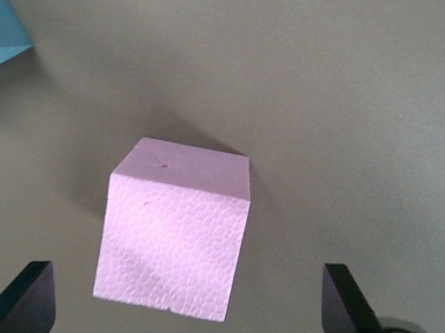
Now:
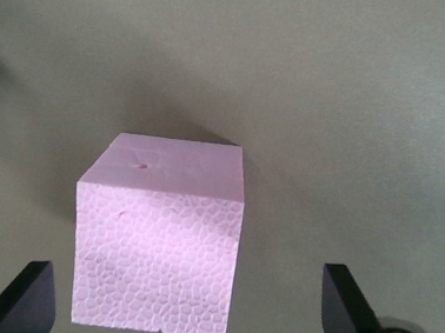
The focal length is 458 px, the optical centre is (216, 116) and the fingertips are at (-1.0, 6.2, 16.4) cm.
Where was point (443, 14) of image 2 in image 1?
[430, 54]
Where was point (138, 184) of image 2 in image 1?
[161, 179]
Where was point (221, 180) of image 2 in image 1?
[231, 182]
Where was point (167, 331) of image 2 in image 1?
[175, 309]
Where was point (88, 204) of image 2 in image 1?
[118, 193]
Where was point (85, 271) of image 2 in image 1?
[109, 251]
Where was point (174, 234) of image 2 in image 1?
[188, 224]
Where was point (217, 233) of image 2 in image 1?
[225, 226]
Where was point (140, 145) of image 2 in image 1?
[161, 148]
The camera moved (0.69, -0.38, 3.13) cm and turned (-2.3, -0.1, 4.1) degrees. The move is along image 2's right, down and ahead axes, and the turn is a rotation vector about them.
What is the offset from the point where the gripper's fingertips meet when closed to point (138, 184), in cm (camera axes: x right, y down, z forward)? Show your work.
Same point in image 1: (161, 179)
Lens distortion: small
Without the rotation = (161, 179) rotated by (2.3, 0.1, -4.1) degrees = (166, 164)
Disparity in x = 166 - 138 = 28 px
Pixels from centre = 166 - 216 = -50 px
Depth = (focal length * move right - pixels from centre * move ahead) / disparity = (458 * 0.69 - (-50) * 3.13) / 28 = (316.02 - (-156.5)) / 28 = 472.52 / 28 = 16.9 cm
Right of the camera = (x - centre x) * depth / focal length = (138 - 216) * 16.9 / 458 = -2.9 cm
Down from the camera = (y - centre y) * depth / focal length = (184 - 116) * 16.9 / 458 = 2.5 cm
From the fingertips = (right, down, depth) - fingertips = (-2.9, 2.5, 16.9) - (-1.0, 6.2, 16.4) = (-1.9, -3.7, 0.5) cm
Between the fingers? no
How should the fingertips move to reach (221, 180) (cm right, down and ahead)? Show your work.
Same point in image 1: (231, 182)
Lens distortion: small
Without the rotation = (231, 182) rotated by (2.3, 0.1, -4.1) degrees = (236, 162)
Disparity in y = 162 - 180 = -18 px
Pixels from centre = 162 - 116 = 46 px
Depth = (focal length * move down - pixels from centre * move ahead) / disparity = (458 * (-0.38) - 46 * 3.13) / (-18) = (-174.04 - 143.98) / (-18) = -318.02 / (-18) = 17.7 cm
Right of the camera = (x - centre x) * depth / focal length = (221 - 216) * 17.7 / 458 = 0.2 cm
Down from the camera = (y - centre y) * depth / focal length = (180 - 116) * 17.7 / 458 = 2.5 cm
From the fingertips = (right, down, depth) - fingertips = (0.2, 2.5, 17.7) - (-1.0, 6.2, 16.4) = (1.2, -3.7, 1.3) cm
Between the fingers? no
